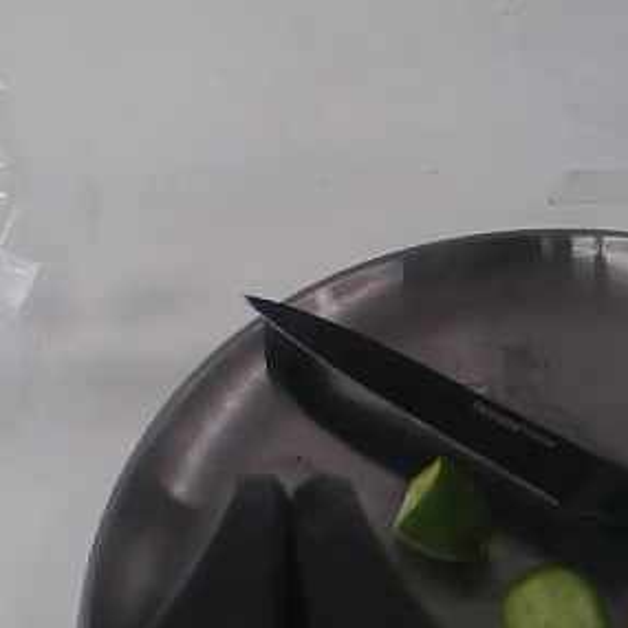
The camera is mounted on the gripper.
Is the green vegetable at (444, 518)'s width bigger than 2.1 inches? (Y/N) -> N.
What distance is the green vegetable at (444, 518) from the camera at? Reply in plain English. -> Somewhere near 10.6 inches.
